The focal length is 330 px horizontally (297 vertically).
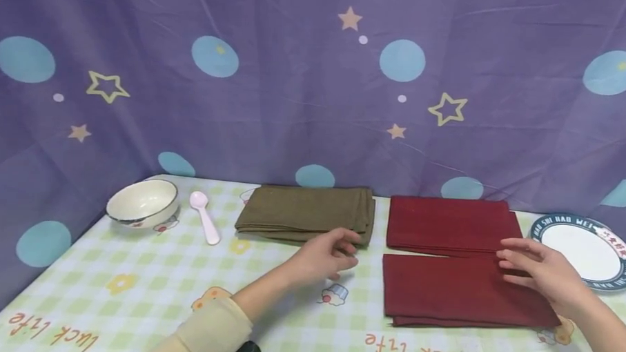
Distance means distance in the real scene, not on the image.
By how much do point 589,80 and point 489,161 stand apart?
21.5 cm

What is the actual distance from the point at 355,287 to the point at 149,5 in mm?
567

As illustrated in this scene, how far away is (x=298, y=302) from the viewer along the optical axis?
52.9 centimetres

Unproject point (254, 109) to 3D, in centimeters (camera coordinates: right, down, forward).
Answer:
(-10.4, -13.4, 62.2)

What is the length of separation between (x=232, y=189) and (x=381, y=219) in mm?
326

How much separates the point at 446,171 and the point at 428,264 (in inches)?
8.07

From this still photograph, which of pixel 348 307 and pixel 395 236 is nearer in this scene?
pixel 348 307

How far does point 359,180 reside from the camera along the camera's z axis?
68.5cm

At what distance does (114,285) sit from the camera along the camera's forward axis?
587 millimetres

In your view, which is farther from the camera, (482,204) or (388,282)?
(482,204)

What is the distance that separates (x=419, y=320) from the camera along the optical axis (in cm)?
47.9

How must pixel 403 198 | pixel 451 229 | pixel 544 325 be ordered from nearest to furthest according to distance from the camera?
1. pixel 544 325
2. pixel 451 229
3. pixel 403 198

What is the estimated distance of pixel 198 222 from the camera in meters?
0.678

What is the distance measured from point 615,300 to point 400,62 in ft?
1.809

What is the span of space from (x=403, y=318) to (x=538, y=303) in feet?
0.710

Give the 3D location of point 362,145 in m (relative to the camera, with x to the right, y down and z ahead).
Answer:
(0.096, -0.066, 0.631)

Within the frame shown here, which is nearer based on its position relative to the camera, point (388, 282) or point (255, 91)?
point (388, 282)

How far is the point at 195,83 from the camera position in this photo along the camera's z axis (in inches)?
23.69

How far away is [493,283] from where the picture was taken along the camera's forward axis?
499 millimetres

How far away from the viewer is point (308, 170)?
704 millimetres

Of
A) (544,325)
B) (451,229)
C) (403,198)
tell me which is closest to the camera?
(544,325)

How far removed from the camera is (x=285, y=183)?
74.0cm

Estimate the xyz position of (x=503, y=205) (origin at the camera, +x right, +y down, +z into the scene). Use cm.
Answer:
(38.0, 6.8, 60.9)
